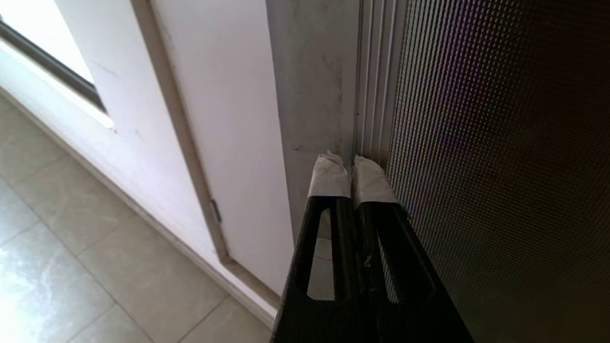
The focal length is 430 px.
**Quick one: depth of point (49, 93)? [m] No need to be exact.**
1.68 metres

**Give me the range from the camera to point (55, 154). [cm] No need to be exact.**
209 centimetres

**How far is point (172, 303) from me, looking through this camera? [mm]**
1506 millimetres

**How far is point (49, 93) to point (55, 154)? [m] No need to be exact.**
0.51 metres

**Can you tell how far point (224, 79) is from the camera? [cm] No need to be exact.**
79 centimetres

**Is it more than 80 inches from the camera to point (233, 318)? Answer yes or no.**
no

